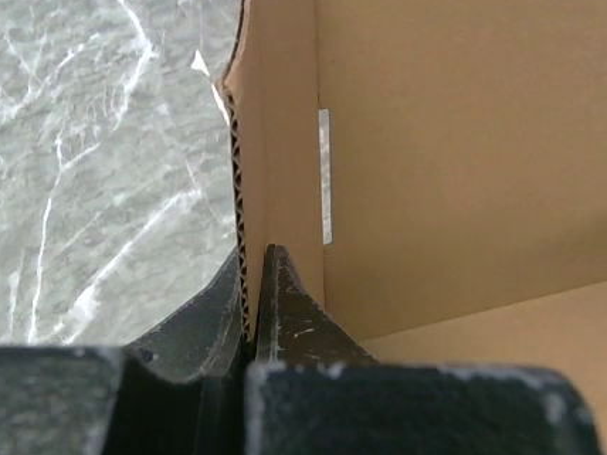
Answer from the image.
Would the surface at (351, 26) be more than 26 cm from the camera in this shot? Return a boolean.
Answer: False
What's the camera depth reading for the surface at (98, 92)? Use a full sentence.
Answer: Seen from the camera, the surface at (98, 92) lies at a depth of 37.3 cm.
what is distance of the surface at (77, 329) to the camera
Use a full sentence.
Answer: From the look of it, the surface at (77, 329) is 29.0 cm from the camera.
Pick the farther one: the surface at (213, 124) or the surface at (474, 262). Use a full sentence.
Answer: Of the surface at (213, 124) and the surface at (474, 262), the more distant from the viewpoint is the surface at (213, 124).
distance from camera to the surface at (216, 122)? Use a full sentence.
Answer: The depth of the surface at (216, 122) is 36.5 cm.
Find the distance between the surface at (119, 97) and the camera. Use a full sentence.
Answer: The surface at (119, 97) has a depth from the camera of 37.2 cm.
